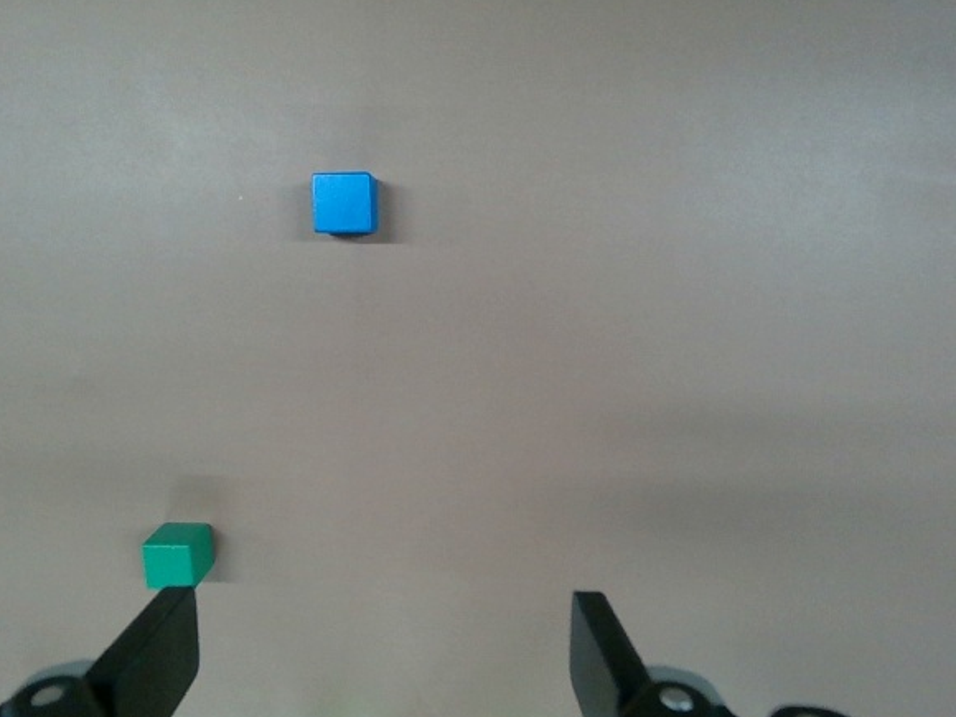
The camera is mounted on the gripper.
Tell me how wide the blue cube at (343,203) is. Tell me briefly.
Maybe 0.057 m.
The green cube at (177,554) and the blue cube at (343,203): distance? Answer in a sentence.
They're about 0.370 m apart.
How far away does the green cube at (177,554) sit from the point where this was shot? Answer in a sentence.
The depth is 0.614 m.
